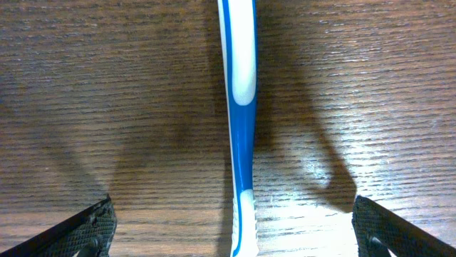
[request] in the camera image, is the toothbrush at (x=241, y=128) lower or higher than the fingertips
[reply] higher
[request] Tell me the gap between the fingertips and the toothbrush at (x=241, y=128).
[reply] 4.0 cm
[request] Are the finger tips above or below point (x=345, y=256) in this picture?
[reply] above
